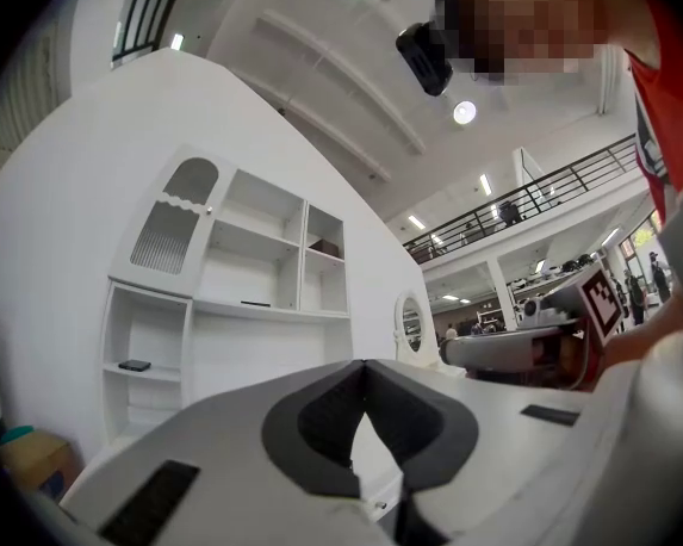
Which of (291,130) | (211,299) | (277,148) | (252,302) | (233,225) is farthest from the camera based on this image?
(291,130)

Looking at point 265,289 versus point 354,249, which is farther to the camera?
point 354,249

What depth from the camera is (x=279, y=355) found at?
81.1cm

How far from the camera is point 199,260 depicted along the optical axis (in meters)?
0.51

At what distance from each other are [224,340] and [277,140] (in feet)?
5.04

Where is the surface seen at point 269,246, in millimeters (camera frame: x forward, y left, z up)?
(794, 329, 124)

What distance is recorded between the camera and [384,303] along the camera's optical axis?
152.9 cm

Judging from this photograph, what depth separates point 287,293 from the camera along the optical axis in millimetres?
796

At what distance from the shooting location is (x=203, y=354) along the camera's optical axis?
0.60 metres

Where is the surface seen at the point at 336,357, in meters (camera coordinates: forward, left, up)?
(0.871, 0.027, -0.433)

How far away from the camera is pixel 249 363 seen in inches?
28.12

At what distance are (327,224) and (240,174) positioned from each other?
1.884 feet

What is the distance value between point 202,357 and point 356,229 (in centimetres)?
146.7

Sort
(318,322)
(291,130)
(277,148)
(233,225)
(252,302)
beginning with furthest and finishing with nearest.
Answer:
(291,130), (277,148), (318,322), (252,302), (233,225)

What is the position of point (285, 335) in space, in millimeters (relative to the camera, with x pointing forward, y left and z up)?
(867, 287, -318)

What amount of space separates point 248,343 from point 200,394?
297 millimetres

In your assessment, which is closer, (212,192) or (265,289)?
(212,192)

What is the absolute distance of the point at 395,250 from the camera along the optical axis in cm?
205.8

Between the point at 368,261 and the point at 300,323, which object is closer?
the point at 300,323

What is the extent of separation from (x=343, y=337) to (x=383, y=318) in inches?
26.52

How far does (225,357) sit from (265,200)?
797 millimetres

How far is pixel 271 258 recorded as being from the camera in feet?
2.94

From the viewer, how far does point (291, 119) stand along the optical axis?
3550 mm
